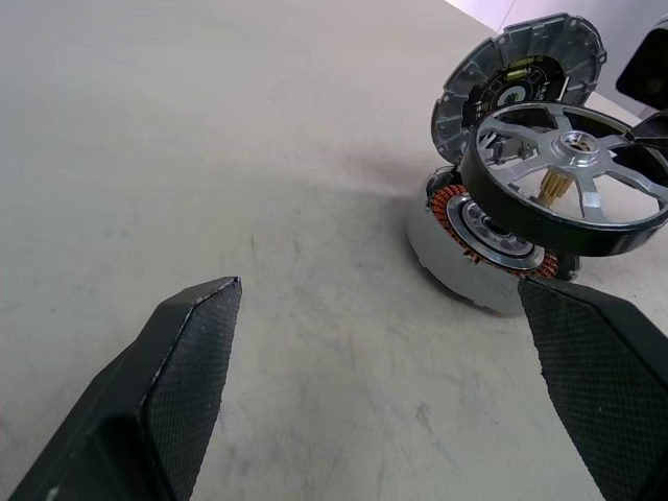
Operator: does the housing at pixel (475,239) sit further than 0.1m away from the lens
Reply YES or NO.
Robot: YES.
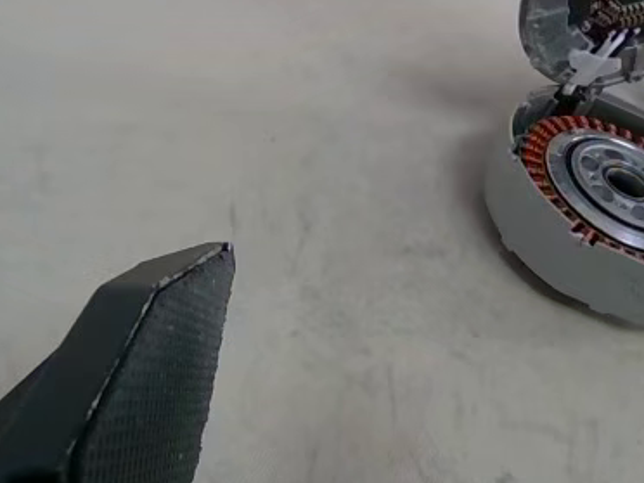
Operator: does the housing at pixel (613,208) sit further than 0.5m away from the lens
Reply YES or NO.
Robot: NO.
